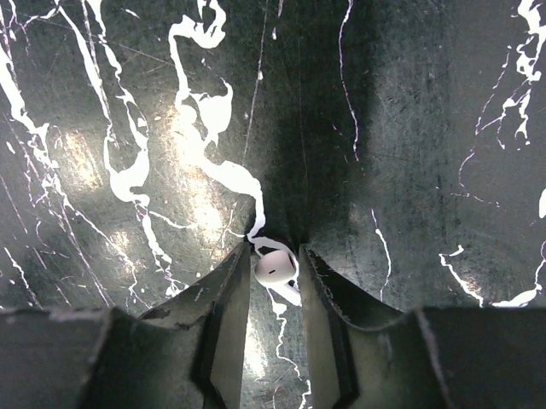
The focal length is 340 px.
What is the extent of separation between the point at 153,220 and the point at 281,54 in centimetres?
8.9

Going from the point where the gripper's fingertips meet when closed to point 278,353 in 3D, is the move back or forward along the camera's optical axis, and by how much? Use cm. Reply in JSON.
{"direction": "forward", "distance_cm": 3.1}

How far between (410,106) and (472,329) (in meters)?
0.108

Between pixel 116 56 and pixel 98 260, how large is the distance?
0.095 meters

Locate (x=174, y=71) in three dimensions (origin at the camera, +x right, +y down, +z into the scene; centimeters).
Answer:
(-3.8, -5.1, 12.3)

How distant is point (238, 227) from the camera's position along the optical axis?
5.86 inches

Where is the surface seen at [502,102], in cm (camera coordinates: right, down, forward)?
(8.2, -3.8, 12.0)

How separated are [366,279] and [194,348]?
116 mm

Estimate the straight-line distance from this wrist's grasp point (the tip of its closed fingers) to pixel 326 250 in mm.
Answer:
24

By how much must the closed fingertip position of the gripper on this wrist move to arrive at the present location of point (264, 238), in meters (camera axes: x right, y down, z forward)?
(-0.004, -0.006, 0.001)

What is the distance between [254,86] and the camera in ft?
0.407

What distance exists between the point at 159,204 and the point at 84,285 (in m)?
0.066

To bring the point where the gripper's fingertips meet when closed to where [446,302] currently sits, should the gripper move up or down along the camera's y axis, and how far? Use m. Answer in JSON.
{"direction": "down", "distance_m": 0.026}

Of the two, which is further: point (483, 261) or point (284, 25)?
point (483, 261)

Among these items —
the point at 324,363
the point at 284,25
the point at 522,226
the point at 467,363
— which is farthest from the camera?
the point at 522,226

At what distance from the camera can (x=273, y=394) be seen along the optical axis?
0.194m

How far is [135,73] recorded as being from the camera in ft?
0.410

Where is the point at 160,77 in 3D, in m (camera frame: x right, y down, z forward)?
(-0.043, -0.049, 0.125)

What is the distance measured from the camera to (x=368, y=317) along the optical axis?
2.81 inches

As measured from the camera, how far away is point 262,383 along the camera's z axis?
0.627 ft

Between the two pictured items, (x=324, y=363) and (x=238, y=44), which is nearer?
(x=324, y=363)

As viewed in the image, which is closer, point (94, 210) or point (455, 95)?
point (455, 95)

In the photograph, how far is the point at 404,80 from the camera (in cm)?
12.0

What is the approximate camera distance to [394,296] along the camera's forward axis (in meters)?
0.159

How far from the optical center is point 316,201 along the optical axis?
0.141 m

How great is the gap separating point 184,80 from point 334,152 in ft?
0.208

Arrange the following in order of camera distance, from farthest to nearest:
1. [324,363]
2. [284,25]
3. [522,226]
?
[522,226] > [284,25] > [324,363]
